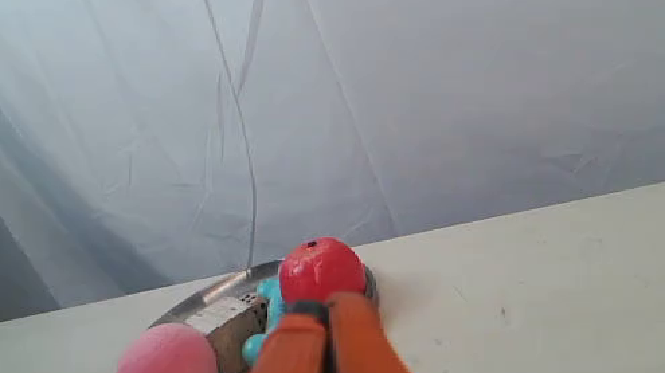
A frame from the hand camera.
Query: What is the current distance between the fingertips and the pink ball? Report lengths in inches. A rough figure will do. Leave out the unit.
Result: 17
